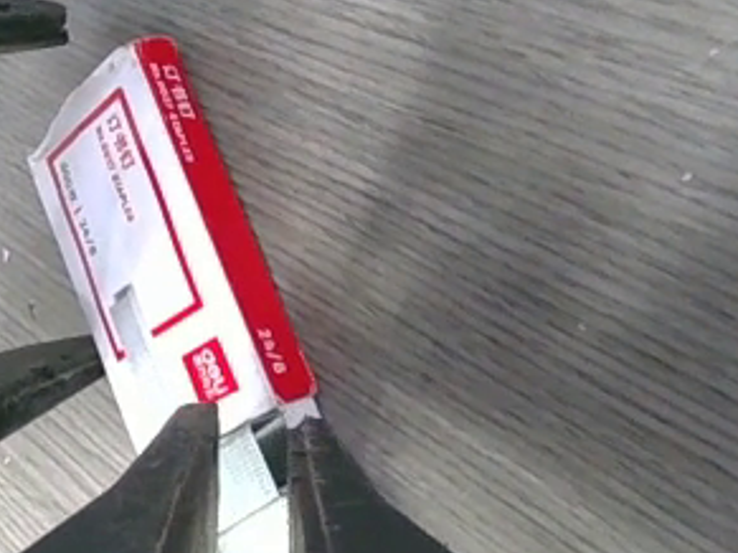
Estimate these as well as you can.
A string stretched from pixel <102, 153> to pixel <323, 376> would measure 5.6 cm.
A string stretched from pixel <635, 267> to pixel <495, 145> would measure 2.6 cm.
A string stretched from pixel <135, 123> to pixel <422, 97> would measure 5.1 cm.
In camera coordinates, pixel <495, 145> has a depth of 14.2 cm.
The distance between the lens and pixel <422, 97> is 14.8 cm.
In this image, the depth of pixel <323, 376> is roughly 16.5 cm.
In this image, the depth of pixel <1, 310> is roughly 22.2 cm.
